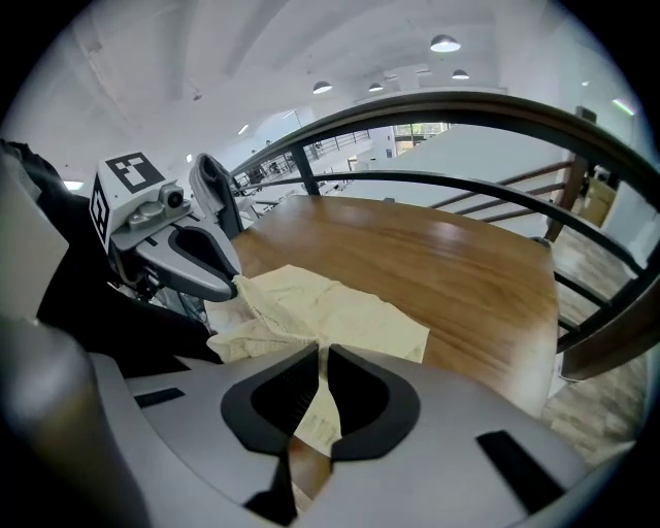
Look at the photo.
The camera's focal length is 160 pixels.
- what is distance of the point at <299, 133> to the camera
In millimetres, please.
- ~517 millimeters
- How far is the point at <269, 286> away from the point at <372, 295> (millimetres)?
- ~207 millimeters
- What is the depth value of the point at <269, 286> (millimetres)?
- ~314 millimeters
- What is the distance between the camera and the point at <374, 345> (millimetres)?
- ~174 millimeters
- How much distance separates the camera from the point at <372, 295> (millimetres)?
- ~246 millimeters
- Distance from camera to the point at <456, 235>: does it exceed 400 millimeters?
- No
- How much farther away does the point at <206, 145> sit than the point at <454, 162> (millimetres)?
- ~1851 millimeters
